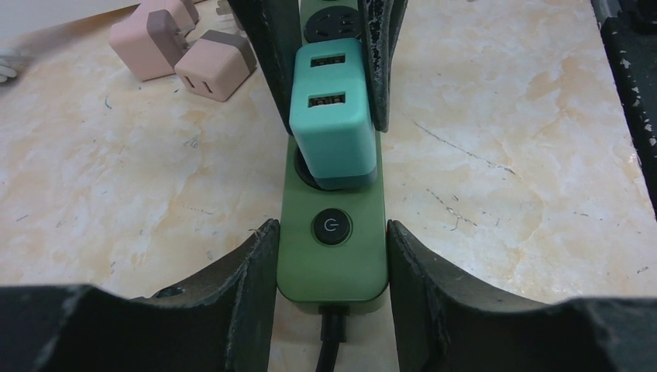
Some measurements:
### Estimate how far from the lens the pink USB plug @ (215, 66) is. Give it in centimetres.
23.1 cm

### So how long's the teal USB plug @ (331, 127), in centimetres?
5.5 cm

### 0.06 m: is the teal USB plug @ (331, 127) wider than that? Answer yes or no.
no

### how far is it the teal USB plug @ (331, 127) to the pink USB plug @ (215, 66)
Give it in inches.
6.4 in

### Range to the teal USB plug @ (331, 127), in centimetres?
10.5 cm

